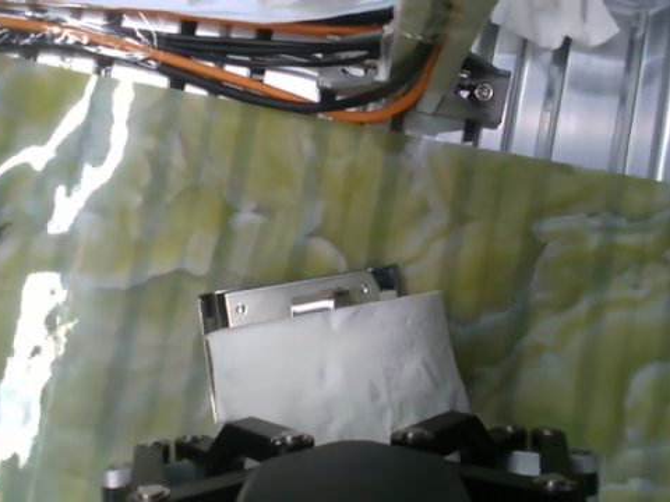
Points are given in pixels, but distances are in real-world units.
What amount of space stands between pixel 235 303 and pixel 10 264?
119mm

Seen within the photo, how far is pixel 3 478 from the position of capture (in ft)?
1.092

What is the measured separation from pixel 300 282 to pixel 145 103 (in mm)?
126

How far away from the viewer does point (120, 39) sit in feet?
1.109

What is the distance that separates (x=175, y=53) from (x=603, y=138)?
0.233 m

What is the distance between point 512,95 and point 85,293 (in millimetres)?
249

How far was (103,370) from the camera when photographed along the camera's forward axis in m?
0.334

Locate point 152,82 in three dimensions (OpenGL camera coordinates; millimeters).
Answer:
(-97, 89, -340)

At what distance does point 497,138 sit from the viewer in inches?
13.21

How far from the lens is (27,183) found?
13.35 inches

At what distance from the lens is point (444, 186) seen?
1.095 ft

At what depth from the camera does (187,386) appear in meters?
0.333

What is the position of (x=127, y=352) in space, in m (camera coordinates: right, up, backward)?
(-0.107, -0.052, -0.334)

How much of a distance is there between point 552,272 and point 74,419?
0.852 feet

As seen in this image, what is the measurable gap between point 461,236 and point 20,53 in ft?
0.829

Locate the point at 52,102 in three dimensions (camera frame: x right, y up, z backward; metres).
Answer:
(-0.149, 0.078, -0.340)

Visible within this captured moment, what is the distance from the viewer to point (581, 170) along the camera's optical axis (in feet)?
1.089

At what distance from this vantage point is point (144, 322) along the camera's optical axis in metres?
0.335
